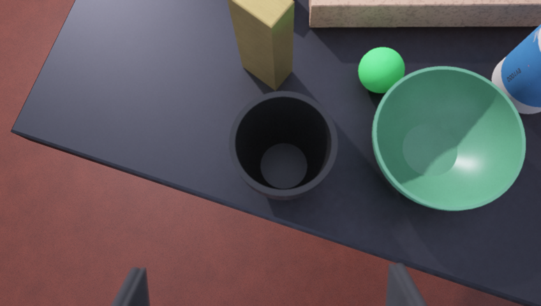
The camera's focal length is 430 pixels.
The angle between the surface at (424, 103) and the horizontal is 40°.
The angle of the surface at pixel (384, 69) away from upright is 66°.
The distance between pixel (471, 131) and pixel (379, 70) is 0.082 meters.
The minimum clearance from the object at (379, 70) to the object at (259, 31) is 0.050 meters.
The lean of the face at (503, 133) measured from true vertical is 25°.
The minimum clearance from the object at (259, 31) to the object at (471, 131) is 0.072 meters.
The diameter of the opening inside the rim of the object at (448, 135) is 0.094 meters.
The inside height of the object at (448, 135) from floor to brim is 0.038 meters.
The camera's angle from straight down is 14°.
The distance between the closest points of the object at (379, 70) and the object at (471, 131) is 0.006 meters.
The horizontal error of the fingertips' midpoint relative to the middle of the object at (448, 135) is 0.144 meters.
